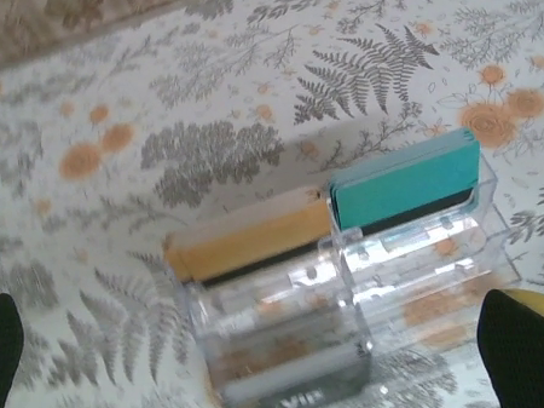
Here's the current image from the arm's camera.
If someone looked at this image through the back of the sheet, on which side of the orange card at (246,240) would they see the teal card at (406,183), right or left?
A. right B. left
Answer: B
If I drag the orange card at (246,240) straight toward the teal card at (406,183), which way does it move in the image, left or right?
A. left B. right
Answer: B
